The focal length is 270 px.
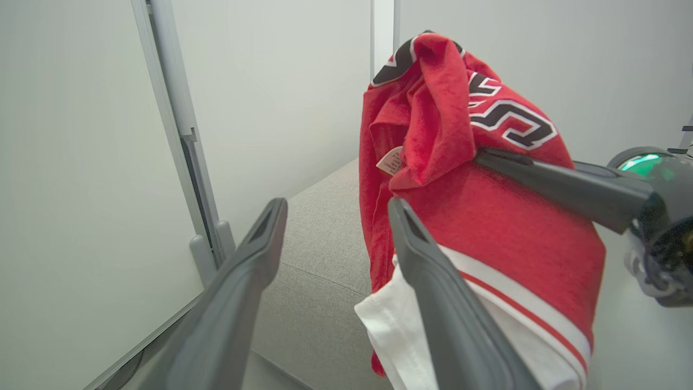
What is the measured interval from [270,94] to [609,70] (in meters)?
1.215

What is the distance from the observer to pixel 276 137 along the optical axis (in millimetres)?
871

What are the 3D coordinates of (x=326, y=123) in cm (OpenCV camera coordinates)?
(-8.6, -26.6, 112.1)

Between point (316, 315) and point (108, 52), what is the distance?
57.9 cm

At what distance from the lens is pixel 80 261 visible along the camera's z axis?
45.8 cm

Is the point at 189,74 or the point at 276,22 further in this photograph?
the point at 276,22

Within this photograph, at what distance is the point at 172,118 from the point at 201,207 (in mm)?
231

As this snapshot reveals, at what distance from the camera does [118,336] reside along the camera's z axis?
529 mm

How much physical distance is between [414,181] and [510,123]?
0.211 ft

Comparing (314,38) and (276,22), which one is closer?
(276,22)

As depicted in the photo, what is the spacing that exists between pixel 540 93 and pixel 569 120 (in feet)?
0.522

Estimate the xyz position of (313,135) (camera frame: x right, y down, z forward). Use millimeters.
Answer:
(-134, -200, 1051)

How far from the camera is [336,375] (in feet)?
1.263

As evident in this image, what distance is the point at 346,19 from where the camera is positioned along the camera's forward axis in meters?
1.109

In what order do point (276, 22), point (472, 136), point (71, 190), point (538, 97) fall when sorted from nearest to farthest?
point (472, 136) → point (71, 190) → point (276, 22) → point (538, 97)

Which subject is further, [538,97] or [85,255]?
[538,97]

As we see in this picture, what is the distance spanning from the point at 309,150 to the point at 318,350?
77.0cm

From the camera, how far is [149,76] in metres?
0.521

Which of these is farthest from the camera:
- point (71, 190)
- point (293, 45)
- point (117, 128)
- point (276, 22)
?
point (293, 45)

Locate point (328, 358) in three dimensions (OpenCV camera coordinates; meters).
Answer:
(-0.027, 0.253, 0.381)

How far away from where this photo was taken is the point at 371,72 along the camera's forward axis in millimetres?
1382

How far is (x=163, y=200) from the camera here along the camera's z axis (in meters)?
0.583

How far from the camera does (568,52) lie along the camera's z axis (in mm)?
966
